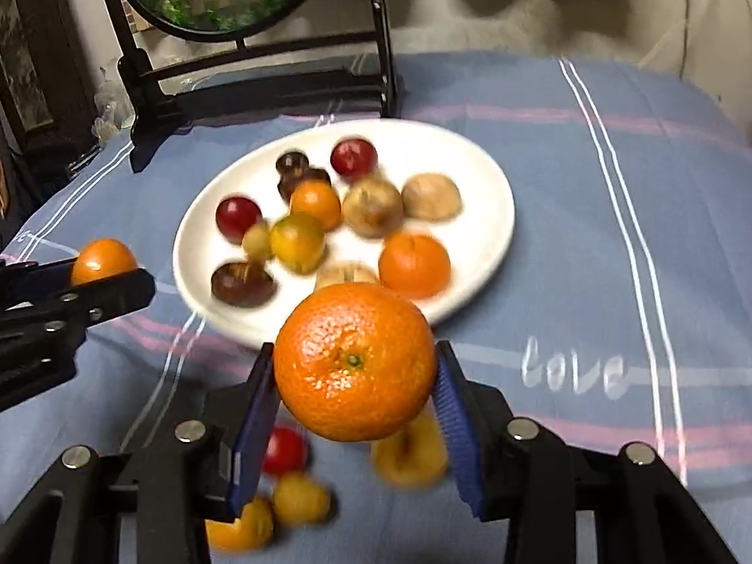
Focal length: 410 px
(1) How far off is the orange seen at [355, 362] from the speckled yellow fruit seen at [299, 500]? (Unit: centimeters)
Solution: 11.4
(2) How far into the scene is the white plate, counting from the camera? (Unit: centimeters)
Solution: 27.5
(3) which of the orange seen at [355, 362] and the speckled yellow fruit seen at [299, 500] does the camera see from farther away
Solution: speckled yellow fruit
(4) Planning a pinch grasp: is the orange seen at [355, 362] narrower than the 9 cm finger gap?
Solution: yes
